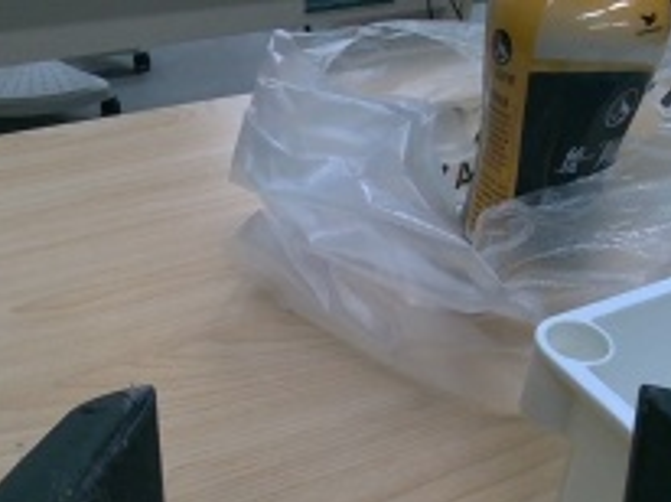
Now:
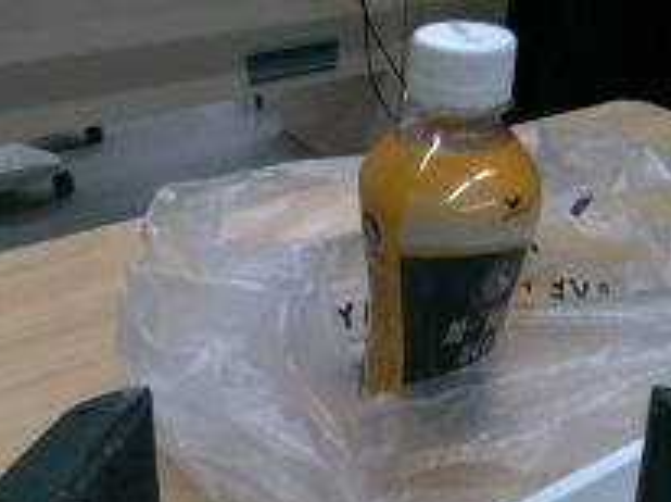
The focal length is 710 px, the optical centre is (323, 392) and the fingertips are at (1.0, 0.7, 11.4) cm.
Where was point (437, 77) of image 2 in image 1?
out of view
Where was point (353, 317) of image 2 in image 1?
[450, 177]
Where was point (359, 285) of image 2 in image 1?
[458, 145]
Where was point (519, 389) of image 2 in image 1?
[644, 194]
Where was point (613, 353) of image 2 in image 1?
out of view
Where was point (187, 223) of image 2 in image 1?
[301, 64]
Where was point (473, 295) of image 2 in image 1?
[595, 120]
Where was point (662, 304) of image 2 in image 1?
out of view
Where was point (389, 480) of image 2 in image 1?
[519, 264]
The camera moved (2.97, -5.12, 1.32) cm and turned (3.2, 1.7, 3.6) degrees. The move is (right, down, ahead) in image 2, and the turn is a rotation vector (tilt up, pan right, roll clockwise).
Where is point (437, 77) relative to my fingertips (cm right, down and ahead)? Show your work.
Match in image 1: out of view, so can't triangulate
Depth by eye ~ 19.6 cm
Right of the camera = (x - centre x) * depth / focal length = (437 - 323) * 19.6 / 710 = 3.1 cm
Down from the camera = (y - centre y) * depth / focal length = (77 - 392) * 19.6 / 710 = -8.7 cm
From the fingertips = (right, down, depth) - fingertips = (3.1, -8.7, 19.6) - (1.0, 0.7, 11.4) = (2.1, -9.4, 8.2) cm
Between the fingers? no
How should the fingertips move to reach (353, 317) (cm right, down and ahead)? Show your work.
Match in image 1: (450, 177)
Lens distortion: small
Without the rotation = (450, 177) rotated by (-3.2, -1.7, -3.6) degrees = (414, 214)
Disparity in y = 214 - 317 = -103 px
Pixels from centre = 214 - 392 = -178 px
Depth = (focal length * move down - pixels from centre * move ahead) / disparity = (710 * (-5.12) - (-178) * 1.32) / (-103) = (-3635.2 - (-234.96)) / (-103) = -3400.24 / (-103) = 33.0 cm
Right of the camera = (x - centre x) * depth / focal length = (353 - 323) * 33.0 / 710 = 1.4 cm
Down from the camera = (y - centre y) * depth / focal length = (317 - 392) * 33.0 / 710 = -3.5 cm
From the fingertips = (right, down, depth) - fingertips = (1.4, -3.5, 33.0) - (1.0, 0.7, 11.4) = (0.4, -4.2, 21.6) cm
Between the fingers? no
